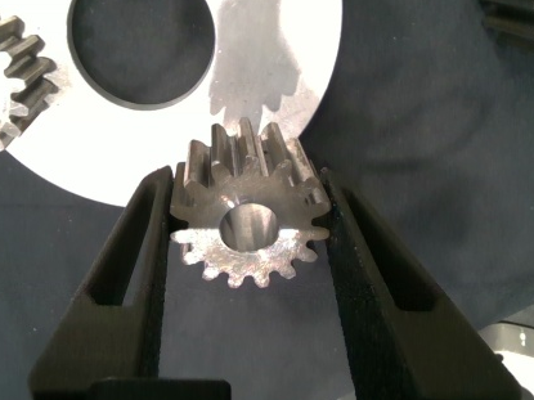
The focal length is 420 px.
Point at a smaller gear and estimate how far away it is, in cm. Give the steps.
Location: (248, 207)
Endpoints: (171, 203), (328, 203)
Size in pixels = 328 - 171 = 157 px
Actual size ≈ 3.9 cm
Distance from the camera = focal length · actual size / size in pixels = 420 · 3.9 / 157 = 10.4 cm
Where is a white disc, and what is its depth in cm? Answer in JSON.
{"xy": [313, 41], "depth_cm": 14.9}
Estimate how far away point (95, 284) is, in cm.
8.0
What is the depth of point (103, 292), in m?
0.082
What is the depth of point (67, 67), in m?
0.149
